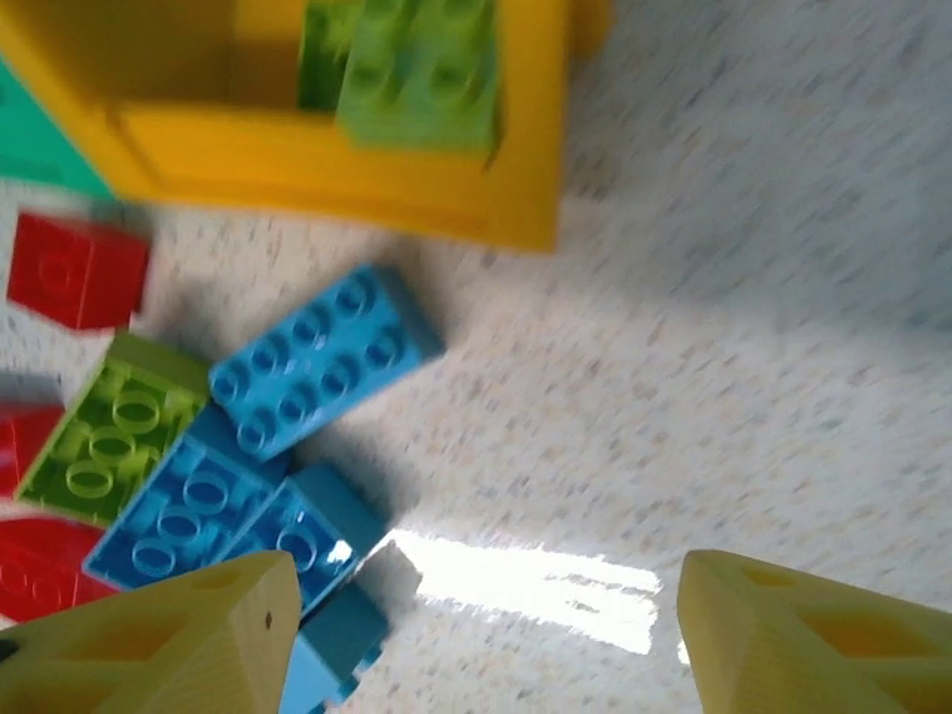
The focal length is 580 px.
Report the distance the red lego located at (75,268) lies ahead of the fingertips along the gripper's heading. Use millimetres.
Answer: Estimated 106 mm.
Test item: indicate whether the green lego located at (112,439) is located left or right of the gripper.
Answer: Left, no doubt.
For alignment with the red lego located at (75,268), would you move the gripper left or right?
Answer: Pretty sure it's left.
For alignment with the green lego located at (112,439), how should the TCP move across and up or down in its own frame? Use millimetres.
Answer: You'd move 119 mm left and 31 mm down.
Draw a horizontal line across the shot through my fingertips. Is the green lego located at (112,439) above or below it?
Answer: The green lego located at (112,439) appears above the fingertips in the shot.
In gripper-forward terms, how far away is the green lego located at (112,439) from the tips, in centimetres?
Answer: 8.6 cm along the approach axis.
